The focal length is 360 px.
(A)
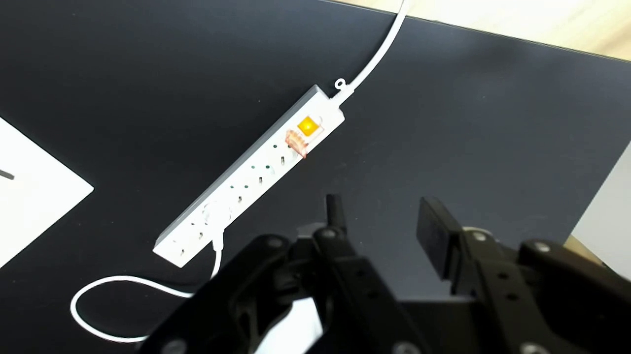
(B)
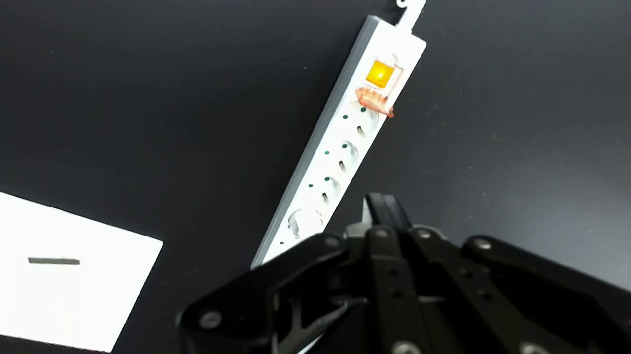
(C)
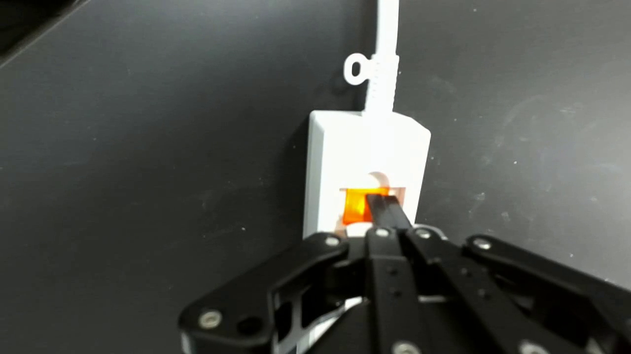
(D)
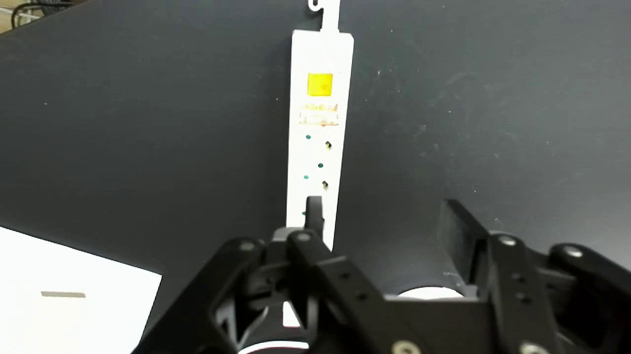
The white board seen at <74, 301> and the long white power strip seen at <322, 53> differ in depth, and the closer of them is the long white power strip.
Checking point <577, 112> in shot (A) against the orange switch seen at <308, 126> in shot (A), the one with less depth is the orange switch seen at <308, 126> in shot (A).
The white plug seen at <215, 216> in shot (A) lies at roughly 0.479 meters from the camera.
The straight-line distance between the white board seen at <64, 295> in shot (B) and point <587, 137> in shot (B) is 0.664 meters.
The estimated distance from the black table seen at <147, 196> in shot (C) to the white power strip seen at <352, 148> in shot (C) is 0.109 meters.
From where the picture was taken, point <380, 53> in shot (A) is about 0.435 meters away.
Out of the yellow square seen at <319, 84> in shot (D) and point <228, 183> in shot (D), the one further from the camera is point <228, 183> in shot (D).
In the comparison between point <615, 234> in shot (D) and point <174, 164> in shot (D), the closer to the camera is point <174, 164> in shot (D).
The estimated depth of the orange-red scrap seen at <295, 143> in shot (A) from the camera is 0.442 meters.
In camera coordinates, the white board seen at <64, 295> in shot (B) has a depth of 0.438 meters.
